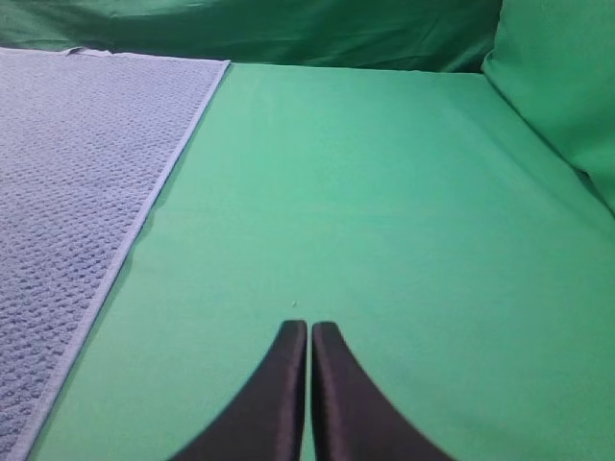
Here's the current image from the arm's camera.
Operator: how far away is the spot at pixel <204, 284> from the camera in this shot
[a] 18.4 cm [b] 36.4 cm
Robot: [b] 36.4 cm
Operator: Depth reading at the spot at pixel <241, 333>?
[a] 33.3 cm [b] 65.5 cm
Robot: [a] 33.3 cm
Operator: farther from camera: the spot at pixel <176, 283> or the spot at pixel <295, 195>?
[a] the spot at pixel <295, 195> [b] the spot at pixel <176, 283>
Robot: [a] the spot at pixel <295, 195>
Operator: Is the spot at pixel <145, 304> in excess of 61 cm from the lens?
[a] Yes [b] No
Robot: [b] No
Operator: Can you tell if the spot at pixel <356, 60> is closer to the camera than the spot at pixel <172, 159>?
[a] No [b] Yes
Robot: [a] No
